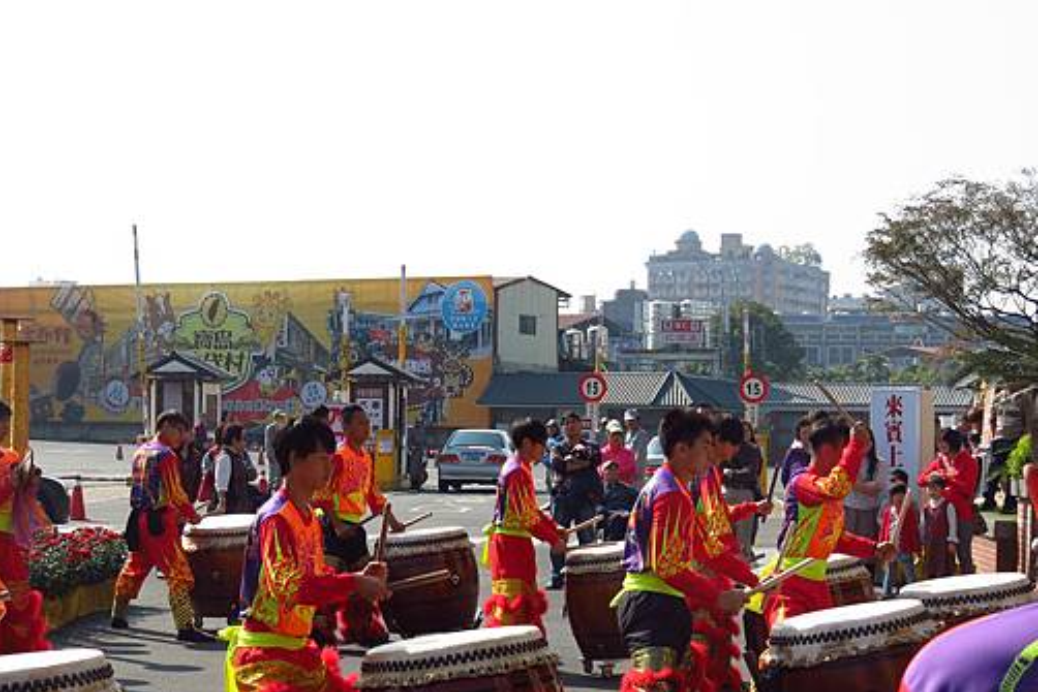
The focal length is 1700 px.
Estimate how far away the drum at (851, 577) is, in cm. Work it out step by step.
Opposite edges: (843, 555), (843, 605)
Real size ≈ 25.7 cm
Size in the image = 605 − 555 = 50 px
Distance from the camera = focal length × real size / size in the image = 1700 × 25.7 / 50 = 873.8 cm
